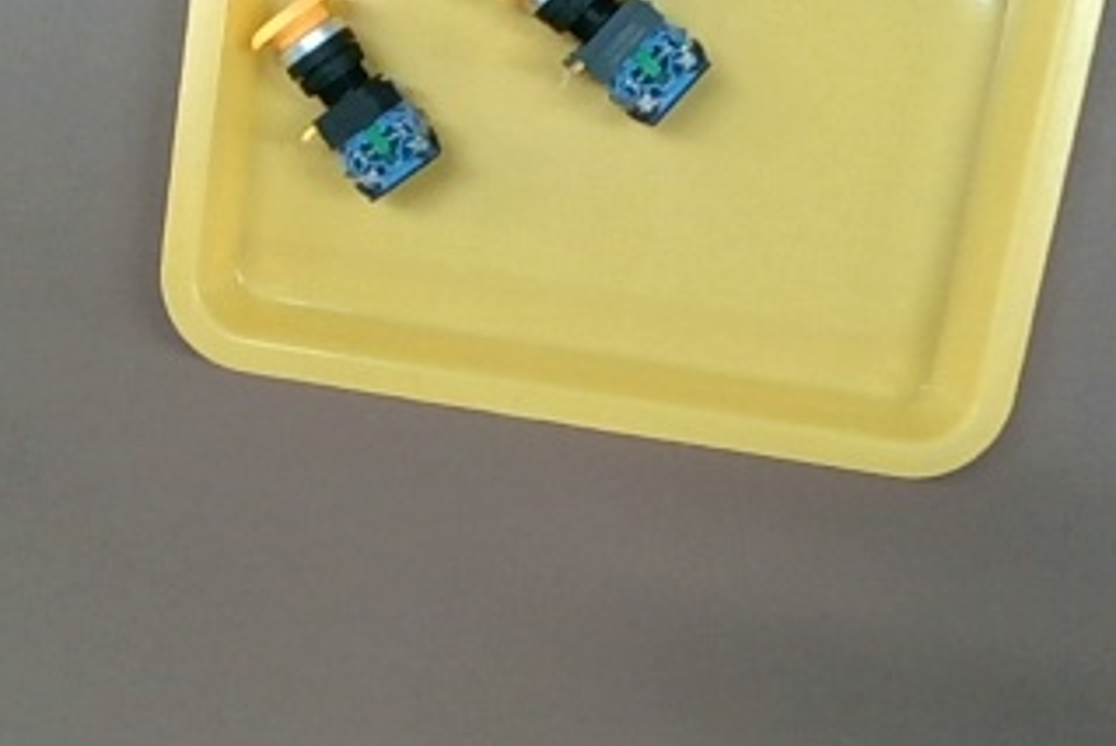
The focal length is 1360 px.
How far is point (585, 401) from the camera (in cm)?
54.1
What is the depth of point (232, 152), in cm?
53.9
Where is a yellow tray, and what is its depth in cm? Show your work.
Position in the image: (858, 169)
Opposite edges: (190, 4), (1075, 138)
Span in the image = √((1075 - 190)² + (138 - 4)²) = 895 px
Real span ≈ 34.1 cm
Distance from the camera = focal length · real span / span in the image = 1360 · 34.1 / 895 = 51.8 cm
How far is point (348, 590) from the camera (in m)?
0.576
